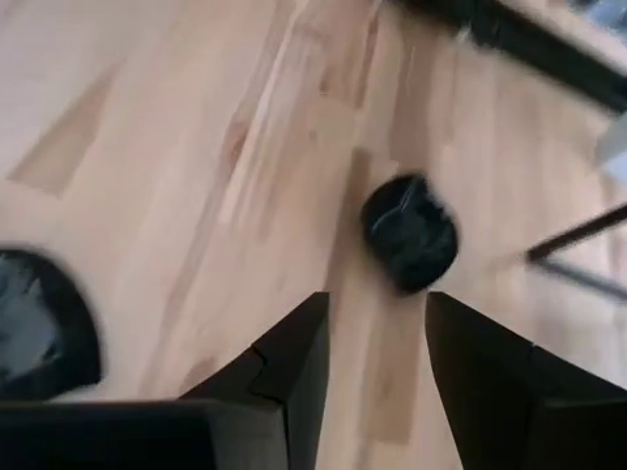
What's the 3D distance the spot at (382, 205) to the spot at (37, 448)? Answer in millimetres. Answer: 303 mm
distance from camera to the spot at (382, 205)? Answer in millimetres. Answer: 328 mm
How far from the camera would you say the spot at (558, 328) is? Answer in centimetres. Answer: 37.8 cm
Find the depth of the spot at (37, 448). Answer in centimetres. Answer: 3.7 cm
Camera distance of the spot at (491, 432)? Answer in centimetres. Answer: 6.8 cm
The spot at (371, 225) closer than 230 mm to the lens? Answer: No
